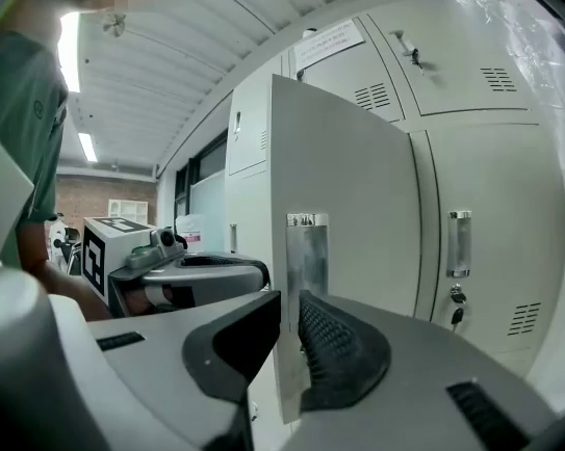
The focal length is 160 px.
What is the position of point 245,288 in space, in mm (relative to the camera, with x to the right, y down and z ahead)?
(-30, 50, 121)

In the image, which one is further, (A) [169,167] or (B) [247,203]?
(A) [169,167]

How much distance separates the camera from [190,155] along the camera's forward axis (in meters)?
2.720

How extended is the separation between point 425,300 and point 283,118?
1.104 feet

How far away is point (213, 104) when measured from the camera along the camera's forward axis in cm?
154.6

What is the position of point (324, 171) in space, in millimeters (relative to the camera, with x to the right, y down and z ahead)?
(35, -45, 125)

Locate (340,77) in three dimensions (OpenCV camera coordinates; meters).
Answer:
(0.136, -0.352, 0.270)

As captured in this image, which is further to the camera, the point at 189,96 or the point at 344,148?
the point at 189,96

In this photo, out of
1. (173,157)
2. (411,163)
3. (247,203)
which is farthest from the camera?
(173,157)

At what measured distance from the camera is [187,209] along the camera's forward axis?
2.801m

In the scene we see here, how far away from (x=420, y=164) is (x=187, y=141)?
304.7cm

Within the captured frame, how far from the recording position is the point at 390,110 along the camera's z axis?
0.217 metres

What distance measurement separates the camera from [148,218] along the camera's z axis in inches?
138.59

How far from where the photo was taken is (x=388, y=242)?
156 mm

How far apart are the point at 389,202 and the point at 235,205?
0.465 metres

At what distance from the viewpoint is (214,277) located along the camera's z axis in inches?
4.43

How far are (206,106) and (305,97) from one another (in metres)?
2.328

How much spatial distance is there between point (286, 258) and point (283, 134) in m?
0.097

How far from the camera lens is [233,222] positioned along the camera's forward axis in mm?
531

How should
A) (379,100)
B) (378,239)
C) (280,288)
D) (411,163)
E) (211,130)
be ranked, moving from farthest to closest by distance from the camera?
(211,130)
(379,100)
(411,163)
(378,239)
(280,288)

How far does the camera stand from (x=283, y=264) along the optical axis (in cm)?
11.4

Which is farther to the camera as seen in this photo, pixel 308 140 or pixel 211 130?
pixel 211 130

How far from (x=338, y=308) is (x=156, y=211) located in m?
4.951
